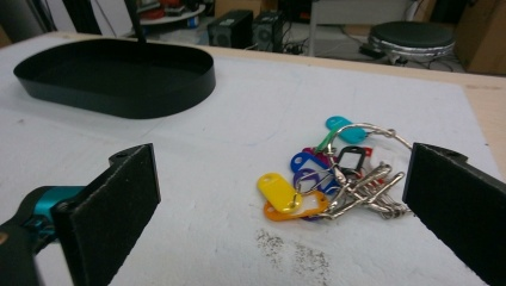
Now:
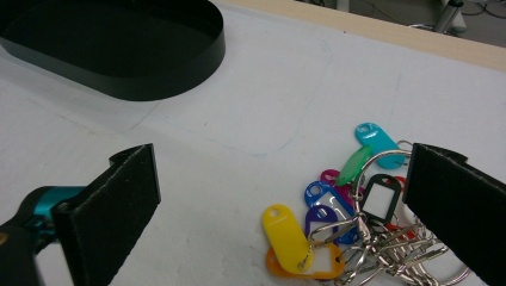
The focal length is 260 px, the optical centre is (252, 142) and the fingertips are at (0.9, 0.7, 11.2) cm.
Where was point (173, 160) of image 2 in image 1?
[178, 153]
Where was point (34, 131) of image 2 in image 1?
[55, 146]
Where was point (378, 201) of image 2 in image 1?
[350, 161]
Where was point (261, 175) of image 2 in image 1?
[254, 157]
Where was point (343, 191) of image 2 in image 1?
[320, 156]
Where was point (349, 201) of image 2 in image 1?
[326, 164]
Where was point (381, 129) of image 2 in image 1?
[345, 119]
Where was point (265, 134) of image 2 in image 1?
[254, 131]
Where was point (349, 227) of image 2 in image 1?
[329, 179]
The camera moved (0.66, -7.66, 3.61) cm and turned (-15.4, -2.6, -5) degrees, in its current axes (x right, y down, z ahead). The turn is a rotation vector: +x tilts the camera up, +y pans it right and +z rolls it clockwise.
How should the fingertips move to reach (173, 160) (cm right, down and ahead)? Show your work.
Same point in image 1: (178, 153)
Lens distortion: small
Corrected for the turn = (178, 153) rotated by (15.4, 2.6, 5) degrees = (191, 76)
Shift in y = 76 - 160 = -84 px
Pixels from centre = 76 - 142 = -66 px
Depth = (focal length * move down - pixels from centre * move ahead) / shift = (260 * (-7.66) - (-66) * 3.61) / (-84) = (-1991.6 - (-238.26)) / (-84) = -1753.34 / (-84) = 20.9 cm
Right of the camera = (x - centre x) * depth / focal length = (173 - 252) * 20.9 / 260 = -6.4 cm
Down from the camera = (y - centre y) * depth / focal length = (160 - 142) * 20.9 / 260 = 1.4 cm
Offset = (right, down, depth) - fingertips = (-6.4, 1.4, 20.9) - (0.9, 0.7, 11.2) = (-7.3, 0.7, 9.7) cm
Is that point where the fingertips would close? no
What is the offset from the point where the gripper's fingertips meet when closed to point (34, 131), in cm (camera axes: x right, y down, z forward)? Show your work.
Same point in image 1: (55, 146)
Lens distortion: small
Corrected for the turn = (55, 146) rotated by (15.4, 2.6, 5) degrees = (69, 59)
Shift in y = 59 - 131 = -72 px
Pixels from centre = 59 - 142 = -83 px
Depth = (focal length * move down - pixels from centre * move ahead) / shift = (260 * (-7.66) - (-83) * 3.61) / (-72) = (-1991.6 - (-299.63)) / (-72) = -1691.97 / (-72) = 23.5 cm
Right of the camera: about -20.0 cm
Down from the camera: about -1.0 cm
Offset = (right, down, depth) - fingertips = (-20.0, -1.0, 23.5) - (0.9, 0.7, 11.2) = (-20.9, -1.7, 12.3) cm
Is that point where the fingertips would close? no
